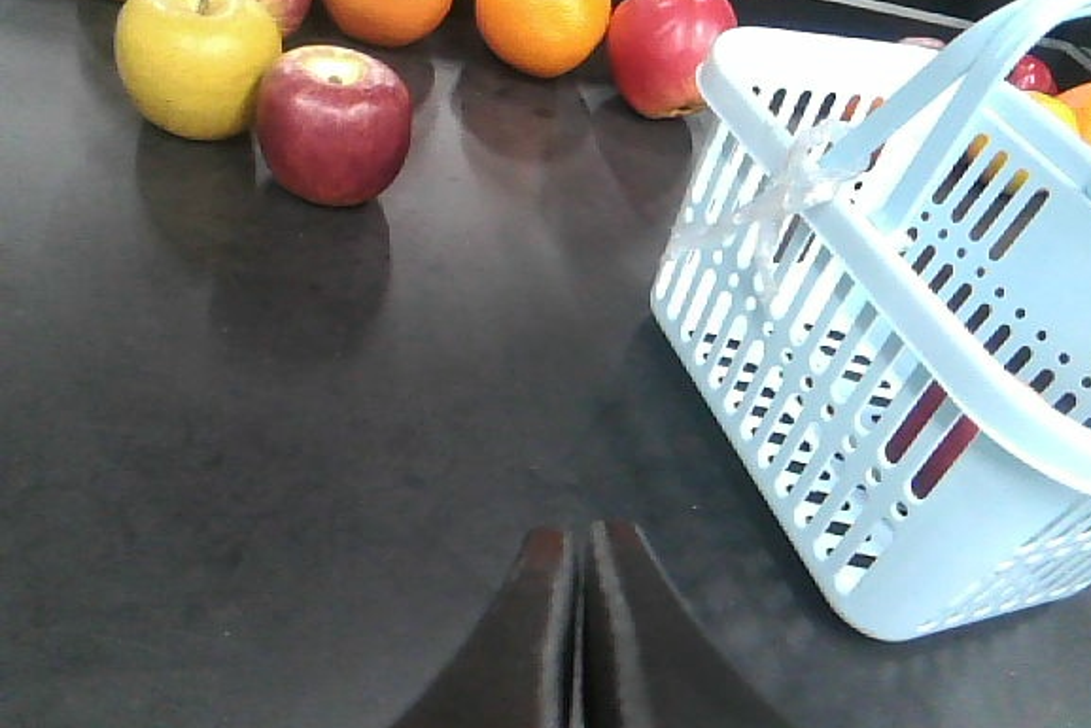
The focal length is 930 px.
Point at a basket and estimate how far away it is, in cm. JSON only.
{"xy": [942, 343], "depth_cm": 30.6}
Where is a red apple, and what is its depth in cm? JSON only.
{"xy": [333, 110], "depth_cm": 46.4}
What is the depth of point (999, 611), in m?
0.416
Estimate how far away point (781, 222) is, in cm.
37.4
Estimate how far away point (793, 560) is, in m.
0.422
